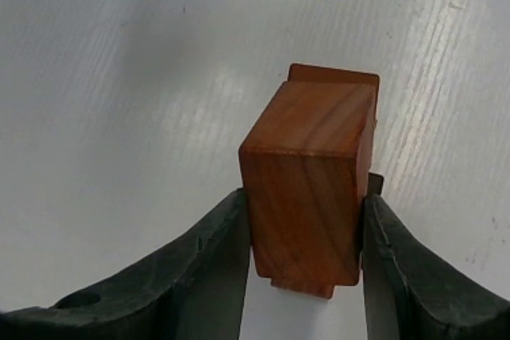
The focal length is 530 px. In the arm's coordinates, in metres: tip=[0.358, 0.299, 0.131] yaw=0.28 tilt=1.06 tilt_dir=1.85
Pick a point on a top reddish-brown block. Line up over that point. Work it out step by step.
Top reddish-brown block: at (304, 170)
Going straight down, the gripper lands at: (306, 205)
Offset right in the picture ≈ 0.000 m
Offset up in the picture ≈ 0.006 m
Picture right, in the arm's axes = (cos(yaw), sin(yaw)) = (cos(0.28), sin(0.28)) = (0.961, 0.276)
Picture up, in the arm's axes = (-sin(yaw), cos(yaw)) = (-0.276, 0.961)
Move = offset right × picture right + offset up × picture up = 0.000 × (0.961, 0.276) + 0.006 × (-0.276, 0.961) = (-0.002, 0.006) m
Goal = tip + move = (0.358, 0.299) + (-0.002, 0.006) = (0.356, 0.305) m
Distance to move = √((-0.002)² + 0.006²) = 0.006 m
Lined up to begin with (within 0.02 m)? 0.006 < 0.02, so yes
